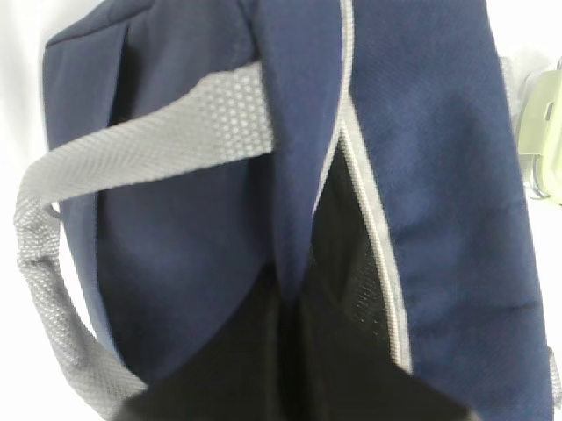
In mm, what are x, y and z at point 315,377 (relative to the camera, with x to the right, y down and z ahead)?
(5, 28, 68)

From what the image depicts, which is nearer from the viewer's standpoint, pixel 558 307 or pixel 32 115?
pixel 32 115

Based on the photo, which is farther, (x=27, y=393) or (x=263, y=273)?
(x=27, y=393)

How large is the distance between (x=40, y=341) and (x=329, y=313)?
263 mm

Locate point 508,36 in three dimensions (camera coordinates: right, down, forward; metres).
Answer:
(0.230, -0.162, 0.441)

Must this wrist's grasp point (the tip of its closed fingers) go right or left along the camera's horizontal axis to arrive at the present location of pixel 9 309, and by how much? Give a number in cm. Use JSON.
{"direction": "left", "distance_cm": 17.3}

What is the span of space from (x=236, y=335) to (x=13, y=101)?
260mm

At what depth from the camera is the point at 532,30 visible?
0.46 meters

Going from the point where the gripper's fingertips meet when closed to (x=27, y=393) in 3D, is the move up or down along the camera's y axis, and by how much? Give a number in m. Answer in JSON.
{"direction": "down", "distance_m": 0.096}

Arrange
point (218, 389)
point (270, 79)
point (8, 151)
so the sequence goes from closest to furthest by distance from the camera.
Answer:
point (218, 389), point (270, 79), point (8, 151)

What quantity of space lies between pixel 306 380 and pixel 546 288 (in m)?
0.50

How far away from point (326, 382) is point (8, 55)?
0.946 feet

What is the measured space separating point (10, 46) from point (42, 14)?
1.13 inches

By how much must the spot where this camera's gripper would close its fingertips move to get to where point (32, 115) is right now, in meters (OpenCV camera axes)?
(-0.160, -0.083, 0.156)

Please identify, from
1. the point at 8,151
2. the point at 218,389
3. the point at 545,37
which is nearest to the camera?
the point at 218,389

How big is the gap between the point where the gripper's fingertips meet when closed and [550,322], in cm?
47.8

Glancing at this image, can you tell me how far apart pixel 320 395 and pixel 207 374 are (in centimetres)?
1.8

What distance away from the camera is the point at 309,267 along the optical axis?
0.366 feet

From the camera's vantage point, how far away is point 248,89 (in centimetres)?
9.5

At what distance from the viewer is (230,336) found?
8.0cm

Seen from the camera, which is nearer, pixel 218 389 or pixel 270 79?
pixel 218 389

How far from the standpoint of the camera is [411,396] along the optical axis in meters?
0.06

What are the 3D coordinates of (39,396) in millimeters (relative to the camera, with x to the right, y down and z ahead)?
(-158, 131, 284)

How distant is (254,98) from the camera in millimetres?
96

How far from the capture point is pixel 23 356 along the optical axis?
0.28 metres

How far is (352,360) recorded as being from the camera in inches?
2.86

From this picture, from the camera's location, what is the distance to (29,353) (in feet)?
0.92
